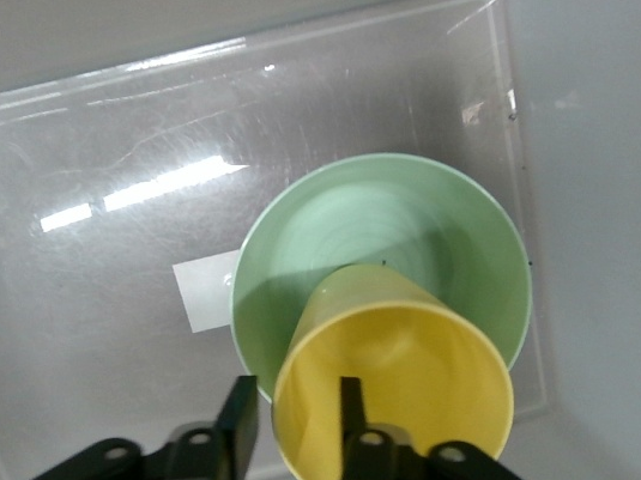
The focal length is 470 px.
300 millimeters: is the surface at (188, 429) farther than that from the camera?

No.

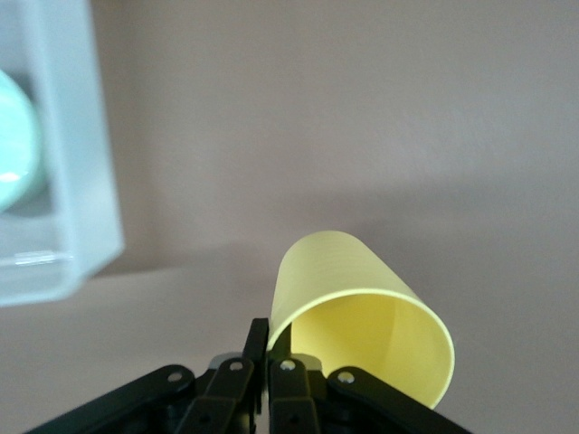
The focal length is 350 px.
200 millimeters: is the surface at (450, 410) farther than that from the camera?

Yes.

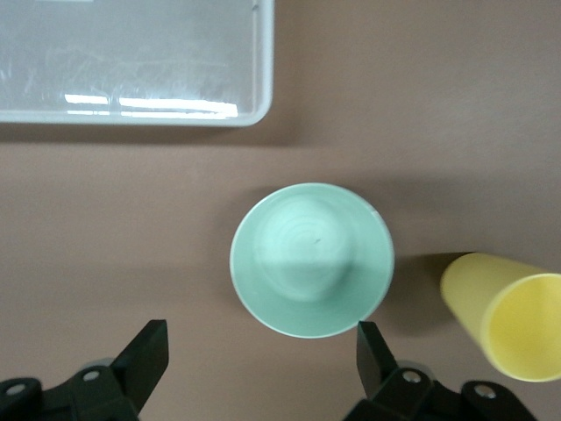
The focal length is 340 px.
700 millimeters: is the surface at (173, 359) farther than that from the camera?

No.

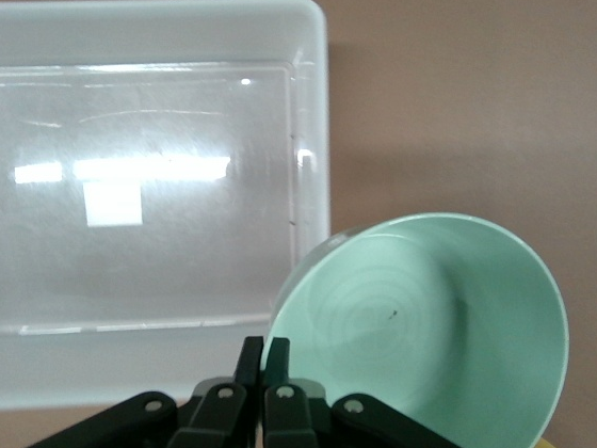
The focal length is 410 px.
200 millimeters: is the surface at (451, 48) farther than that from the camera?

Yes.

